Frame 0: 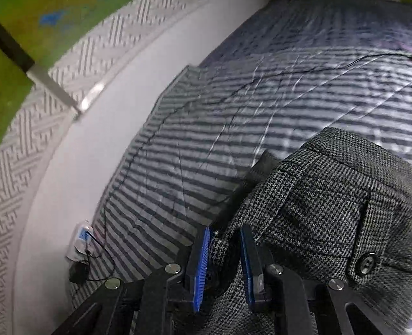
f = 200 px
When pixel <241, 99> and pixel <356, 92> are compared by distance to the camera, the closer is pixel <356, 92>.
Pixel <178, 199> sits 33.9 centimeters from the camera.
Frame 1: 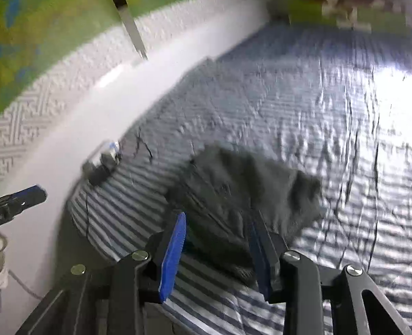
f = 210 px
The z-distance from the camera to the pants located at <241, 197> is 35.1 centimeters.
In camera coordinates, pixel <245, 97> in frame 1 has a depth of 63.6 centimeters.
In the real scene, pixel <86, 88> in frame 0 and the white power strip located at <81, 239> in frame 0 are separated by 39.7 centimeters, point to point.
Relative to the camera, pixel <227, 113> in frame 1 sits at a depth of 60.4 centimeters.
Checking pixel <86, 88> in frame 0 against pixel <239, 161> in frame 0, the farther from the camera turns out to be pixel <86, 88> in frame 0.
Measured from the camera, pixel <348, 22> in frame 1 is 84.8 centimeters away.
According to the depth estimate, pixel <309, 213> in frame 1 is 30.2 centimeters from the camera.
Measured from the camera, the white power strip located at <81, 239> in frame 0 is 43.6 centimeters away.
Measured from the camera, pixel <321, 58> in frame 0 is 32.8 centimeters away.
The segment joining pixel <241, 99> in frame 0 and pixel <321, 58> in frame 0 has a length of 20.9 centimeters.
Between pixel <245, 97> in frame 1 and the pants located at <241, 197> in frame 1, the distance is 39.9 centimeters.
